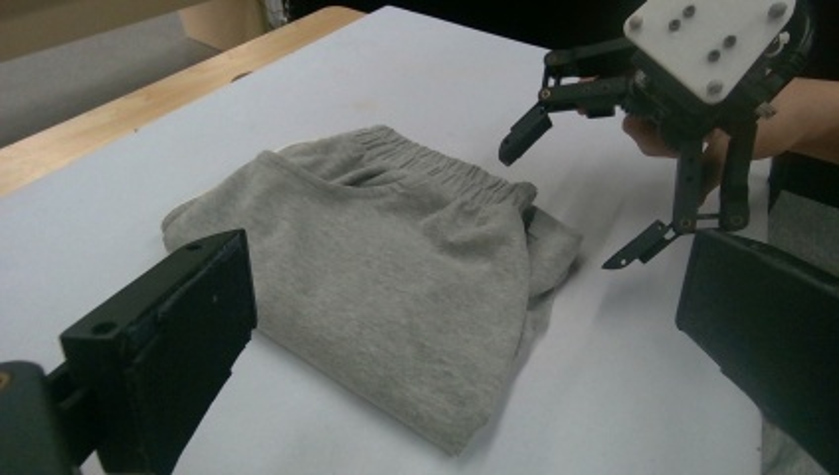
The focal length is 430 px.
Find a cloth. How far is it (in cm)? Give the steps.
Position in the image: (396, 268)
Edges: (248, 164), (523, 340)
Apparent size = √((523 - 248)² + (340 - 164)²) = 326 px
Actual size ≈ 20.6 cm
Depth = focal length × actual size / apparent size = 430 × 20.6 / 326 = 27.2 cm
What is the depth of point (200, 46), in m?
2.016
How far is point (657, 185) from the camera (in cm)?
36.1
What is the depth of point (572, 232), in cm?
27.5
